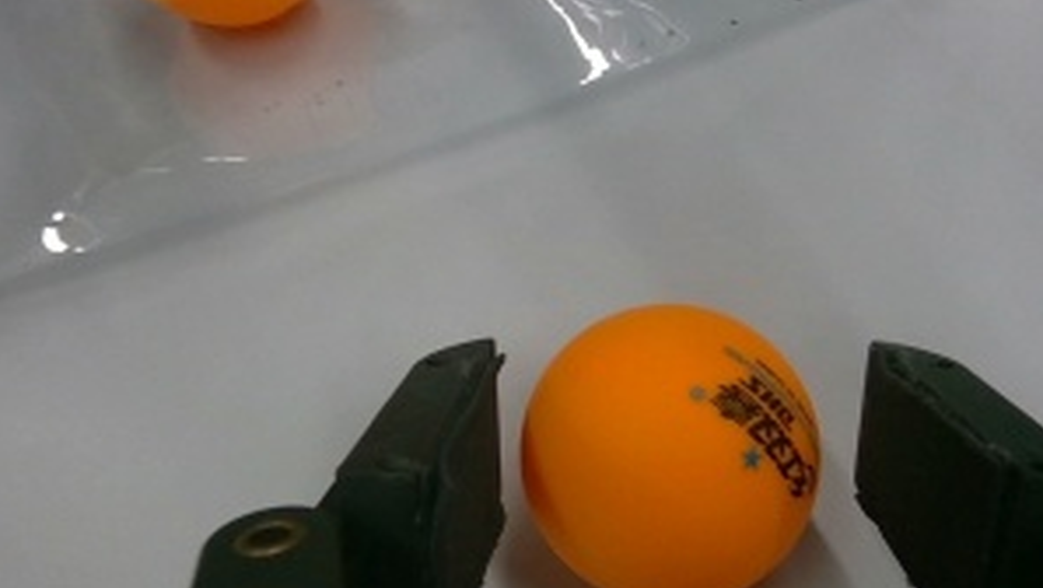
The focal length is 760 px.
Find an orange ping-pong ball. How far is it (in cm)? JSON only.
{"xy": [673, 456], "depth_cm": 8.3}
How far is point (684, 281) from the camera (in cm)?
13.7
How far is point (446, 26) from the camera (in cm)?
16.4
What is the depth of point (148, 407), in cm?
12.1
